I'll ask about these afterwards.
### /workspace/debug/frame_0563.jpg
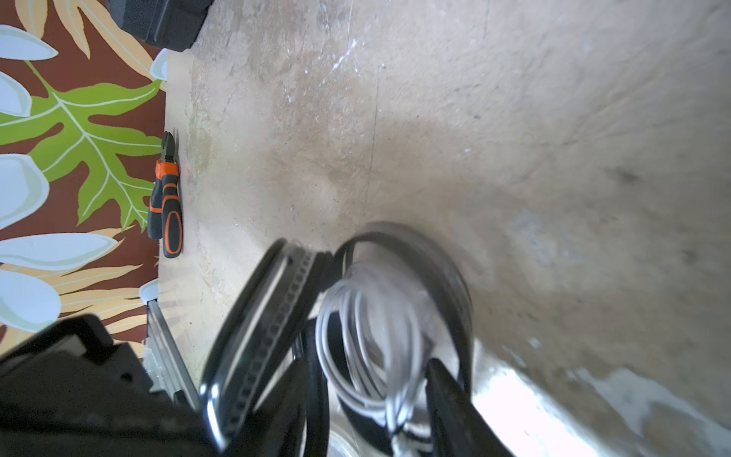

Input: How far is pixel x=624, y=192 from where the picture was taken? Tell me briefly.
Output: Somewhere near 0.079 m.
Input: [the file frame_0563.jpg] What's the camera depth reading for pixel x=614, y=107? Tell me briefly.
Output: Looks like 0.079 m.
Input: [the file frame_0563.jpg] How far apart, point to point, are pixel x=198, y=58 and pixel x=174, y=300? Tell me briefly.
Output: 0.323 m
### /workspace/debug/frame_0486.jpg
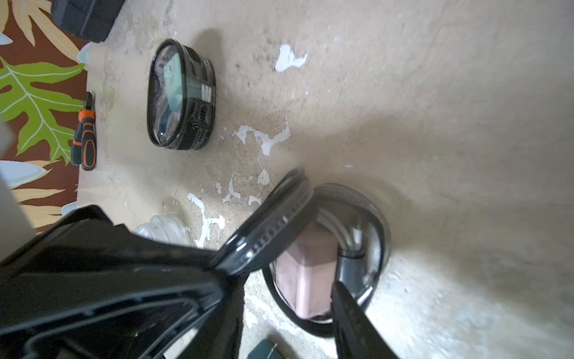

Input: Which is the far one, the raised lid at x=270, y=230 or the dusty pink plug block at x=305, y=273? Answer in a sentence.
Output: My answer is the dusty pink plug block.
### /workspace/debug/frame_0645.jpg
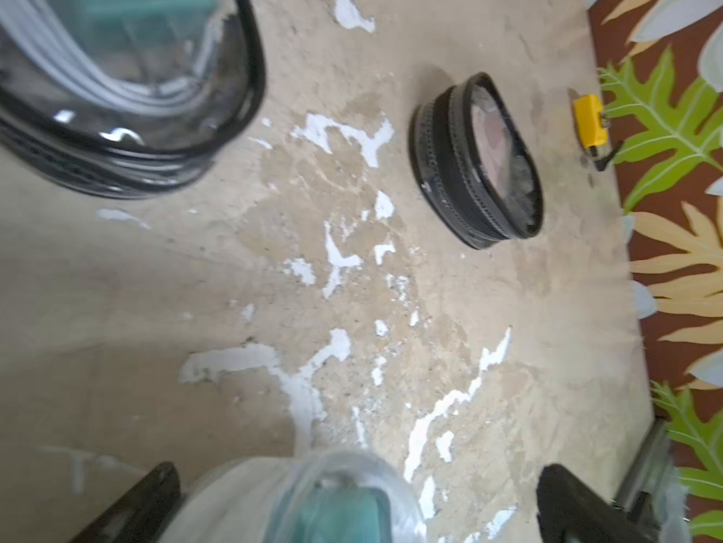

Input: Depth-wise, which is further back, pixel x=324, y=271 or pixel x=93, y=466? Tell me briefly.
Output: Looks like pixel x=324, y=271.
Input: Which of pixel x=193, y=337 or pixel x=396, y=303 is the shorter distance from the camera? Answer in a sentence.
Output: Pixel x=193, y=337 is closest.
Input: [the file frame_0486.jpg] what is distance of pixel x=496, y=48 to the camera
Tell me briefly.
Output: Roughly 0.103 m.
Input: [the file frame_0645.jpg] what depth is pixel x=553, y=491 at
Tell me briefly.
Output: About 0.088 m from the camera.
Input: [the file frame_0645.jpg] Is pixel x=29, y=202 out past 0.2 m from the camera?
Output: Nope
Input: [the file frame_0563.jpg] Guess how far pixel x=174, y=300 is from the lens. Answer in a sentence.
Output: It's 0.399 m away.
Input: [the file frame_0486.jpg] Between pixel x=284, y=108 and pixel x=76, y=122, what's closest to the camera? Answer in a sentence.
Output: That's pixel x=284, y=108.
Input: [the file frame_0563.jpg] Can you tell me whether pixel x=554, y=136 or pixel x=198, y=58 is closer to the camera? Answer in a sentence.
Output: Pixel x=554, y=136 is closest.
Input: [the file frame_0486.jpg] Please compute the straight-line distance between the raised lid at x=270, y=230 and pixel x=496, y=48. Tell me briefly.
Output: Approximately 0.143 m.
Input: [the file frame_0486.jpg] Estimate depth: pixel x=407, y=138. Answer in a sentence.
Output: It's 0.124 m away.
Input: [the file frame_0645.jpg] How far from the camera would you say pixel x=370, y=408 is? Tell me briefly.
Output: Maybe 0.168 m.
